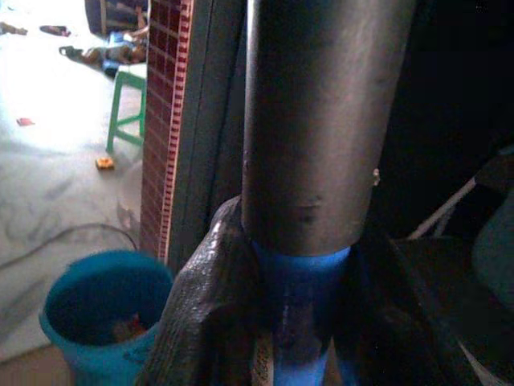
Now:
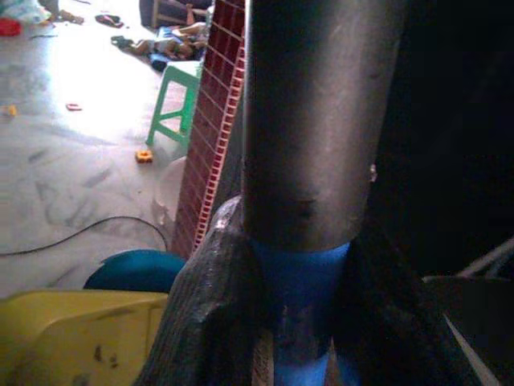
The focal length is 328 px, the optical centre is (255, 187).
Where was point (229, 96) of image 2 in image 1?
[174, 92]
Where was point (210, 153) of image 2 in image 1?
[164, 149]
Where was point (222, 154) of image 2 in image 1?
[175, 149]
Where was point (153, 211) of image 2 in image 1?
[119, 216]
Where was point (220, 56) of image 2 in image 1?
[162, 54]
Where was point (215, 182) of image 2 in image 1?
[172, 177]
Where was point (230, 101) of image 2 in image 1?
[176, 96]
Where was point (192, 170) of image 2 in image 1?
[149, 169]
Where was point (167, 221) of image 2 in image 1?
[133, 223]
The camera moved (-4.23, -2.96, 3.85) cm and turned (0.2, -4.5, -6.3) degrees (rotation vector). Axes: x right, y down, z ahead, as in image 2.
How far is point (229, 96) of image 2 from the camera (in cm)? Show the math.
Match in image 1: (174, 92)
Lens distortion: small
Corrected for the turn = (174, 92) rotated by (-0.2, 4.5, 6.3) degrees = (211, 88)
Parallax in x = 211 - 229 = -18 px
Pixels from centre = 211 - 255 = -44 px
Depth = (focal length * move right - pixels from centre * move ahead) / parallax = (328 * (-4.23) - (-44) * 3.85) / (-18) = (-1387.44 - (-169.4)) / (-18) = -1218.04 / (-18) = 67.7 cm
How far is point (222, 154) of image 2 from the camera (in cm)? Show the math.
Match in image 1: (175, 149)
Lens distortion: small
Corrected for the turn = (175, 149) rotated by (-0.2, 4.5, 6.3) degrees = (206, 144)
Parallax in x = 206 - 222 = -16 px
Pixels from centre = 206 - 255 = -49 px
Depth = (focal length * move right - pixels from centre * move ahead) / parallax = (328 * (-4.23) - (-49) * 3.85) / (-16) = (-1387.44 - (-188.65)) / (-16) = -1198.79 / (-16) = 74.9 cm
